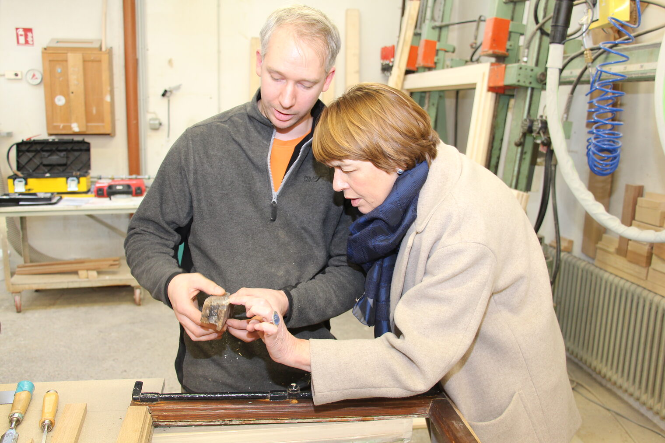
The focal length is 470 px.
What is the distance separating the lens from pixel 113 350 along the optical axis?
2.96 m

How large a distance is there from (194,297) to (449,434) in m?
0.64

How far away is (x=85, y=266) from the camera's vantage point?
3.52 m

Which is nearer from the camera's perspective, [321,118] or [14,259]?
[321,118]

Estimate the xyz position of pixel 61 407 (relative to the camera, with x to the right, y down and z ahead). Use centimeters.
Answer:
(-59, 41, 104)

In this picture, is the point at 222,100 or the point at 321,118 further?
the point at 222,100

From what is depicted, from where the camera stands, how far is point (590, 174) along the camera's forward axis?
2.78 meters

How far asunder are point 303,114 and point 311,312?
1.64ft

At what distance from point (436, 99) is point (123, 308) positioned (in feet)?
9.43

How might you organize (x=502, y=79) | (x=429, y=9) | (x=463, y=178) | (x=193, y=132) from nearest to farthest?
(x=463, y=178) < (x=193, y=132) < (x=502, y=79) < (x=429, y=9)

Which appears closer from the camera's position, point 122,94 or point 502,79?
point 502,79

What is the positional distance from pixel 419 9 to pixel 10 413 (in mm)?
3617

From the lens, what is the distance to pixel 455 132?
14.0 ft

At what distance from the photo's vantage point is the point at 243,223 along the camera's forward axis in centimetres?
120

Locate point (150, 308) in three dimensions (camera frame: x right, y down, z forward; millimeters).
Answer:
(-1372, 661, 3576)

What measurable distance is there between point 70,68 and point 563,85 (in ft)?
11.0

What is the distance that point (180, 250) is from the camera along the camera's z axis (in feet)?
8.22

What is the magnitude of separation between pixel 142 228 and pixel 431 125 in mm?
763

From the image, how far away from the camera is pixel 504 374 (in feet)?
3.36

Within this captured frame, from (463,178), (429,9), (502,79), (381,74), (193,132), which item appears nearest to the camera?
(463,178)

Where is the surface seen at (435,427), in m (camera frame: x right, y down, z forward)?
(0.23, 0.45, 1.04)

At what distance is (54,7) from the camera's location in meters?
3.64

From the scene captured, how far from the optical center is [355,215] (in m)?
1.31
